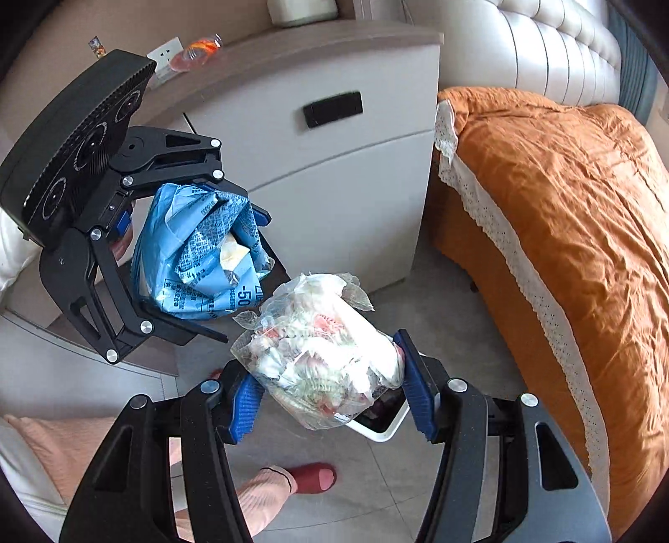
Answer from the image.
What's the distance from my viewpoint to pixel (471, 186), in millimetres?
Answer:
I'd say 491 mm.
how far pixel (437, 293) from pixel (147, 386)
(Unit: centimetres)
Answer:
108.8 cm or so.
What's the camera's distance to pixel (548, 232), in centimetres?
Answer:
Roughly 35.3 cm from the viewpoint.
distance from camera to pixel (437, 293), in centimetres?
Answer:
Estimated at 83.9 cm.
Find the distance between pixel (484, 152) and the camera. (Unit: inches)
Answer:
The depth is 17.6 in.
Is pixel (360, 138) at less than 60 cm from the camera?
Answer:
Yes
